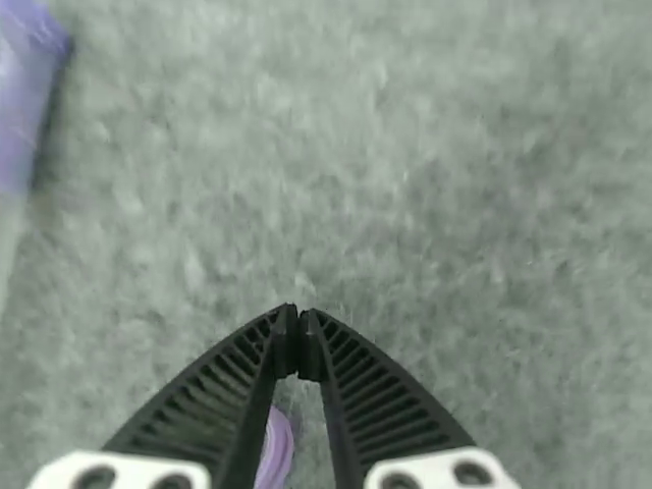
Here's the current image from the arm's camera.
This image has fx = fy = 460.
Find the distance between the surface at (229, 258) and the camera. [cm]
15.1 centimeters.

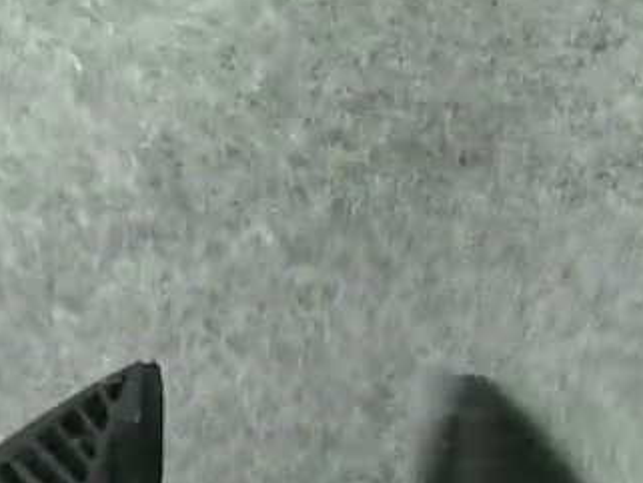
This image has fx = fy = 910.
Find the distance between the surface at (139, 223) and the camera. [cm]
25.3 centimeters.

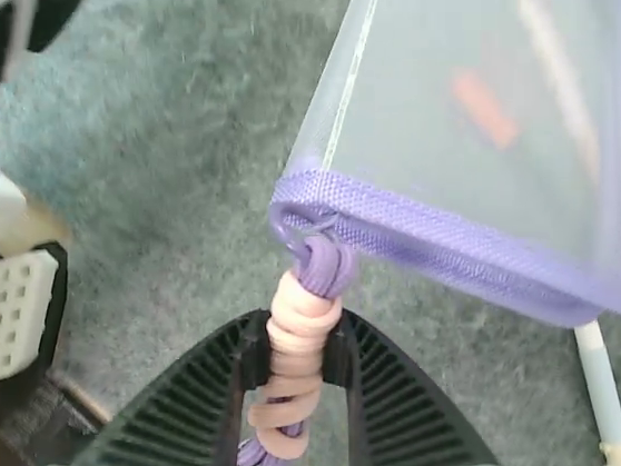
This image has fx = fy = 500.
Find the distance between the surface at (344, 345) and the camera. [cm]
12.0 centimeters.

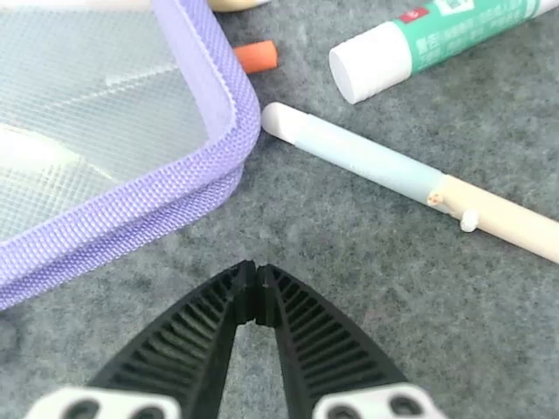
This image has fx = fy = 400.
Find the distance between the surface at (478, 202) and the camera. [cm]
13.7 centimeters.

